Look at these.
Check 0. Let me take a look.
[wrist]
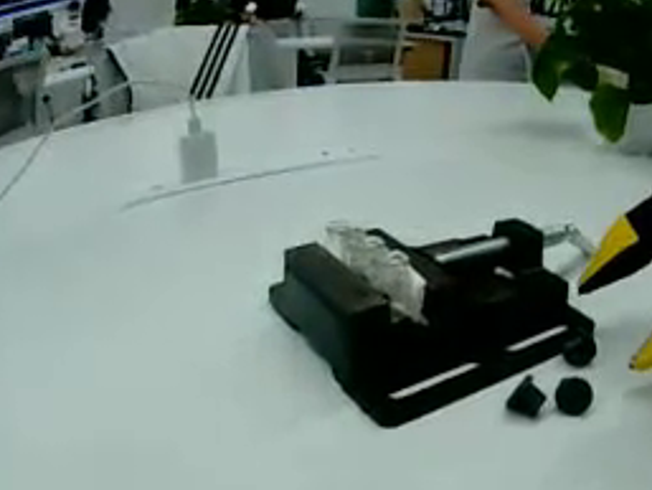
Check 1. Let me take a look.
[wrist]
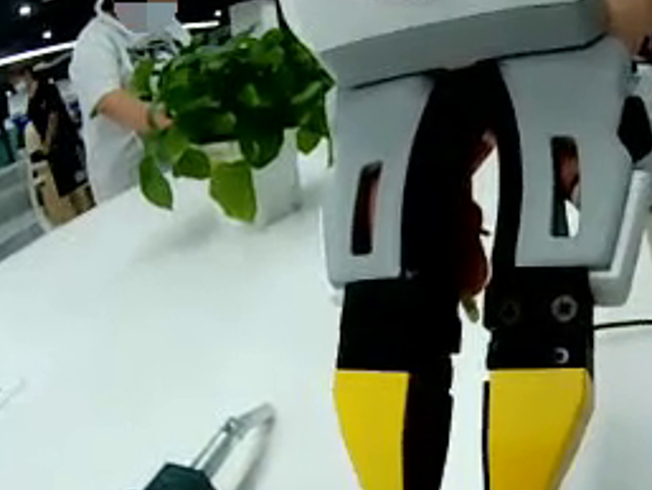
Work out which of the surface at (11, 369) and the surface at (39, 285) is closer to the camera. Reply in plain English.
The closer one is the surface at (11, 369).
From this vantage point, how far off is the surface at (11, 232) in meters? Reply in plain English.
2.975 meters, roughly.
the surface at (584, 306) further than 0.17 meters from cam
No.
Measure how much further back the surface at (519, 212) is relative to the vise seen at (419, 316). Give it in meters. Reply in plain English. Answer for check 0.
Something like 0.234 meters.
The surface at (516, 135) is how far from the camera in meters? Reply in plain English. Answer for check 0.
It's 0.797 meters away.
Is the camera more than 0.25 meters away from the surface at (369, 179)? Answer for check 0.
Yes.
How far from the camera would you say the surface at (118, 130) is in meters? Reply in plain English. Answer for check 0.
Somewhere near 0.952 meters.
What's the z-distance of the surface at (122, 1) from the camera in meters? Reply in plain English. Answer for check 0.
About 2.160 meters from the camera.
